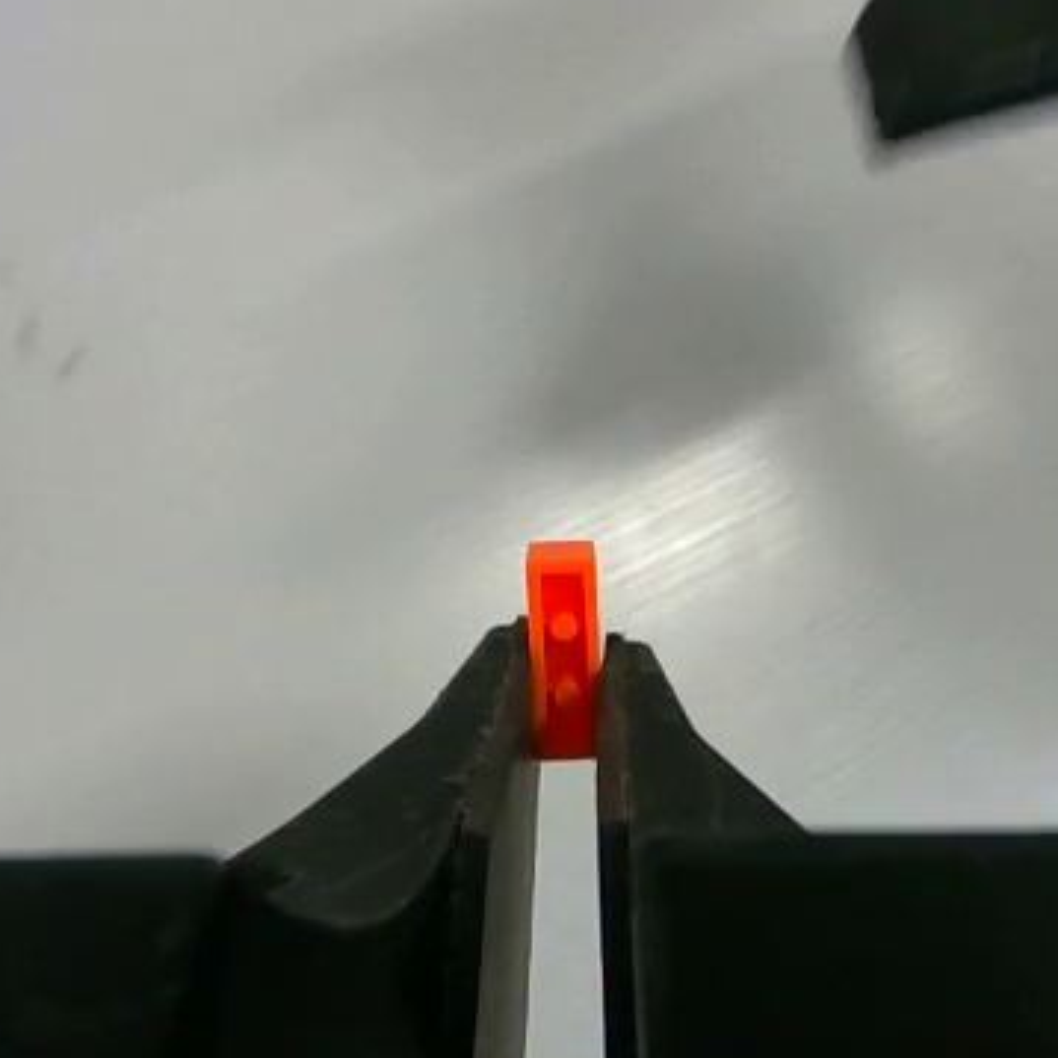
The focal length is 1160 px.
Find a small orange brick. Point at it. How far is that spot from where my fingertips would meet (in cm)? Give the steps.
Where the fingertips would meet: at (573, 663), depth ~ 14.9 cm
Small orange brick: at (565, 613), depth ~ 13.4 cm
Ahead = object depth - fingertip depth = 13.4 - 14.9 = -1.5 cm
Right of the fingertips ~ 0.0 cm
Down from the fingertips ~ -0.8 cm
Total distance = sqrt(ahead**2 + right**2 + down**2) = sqrt((-1.5)**2 + 0.0**2 + (-0.8)**2) = 1.7 cm
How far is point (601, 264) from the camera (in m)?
0.410
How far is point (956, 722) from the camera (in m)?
0.411
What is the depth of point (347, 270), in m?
0.395
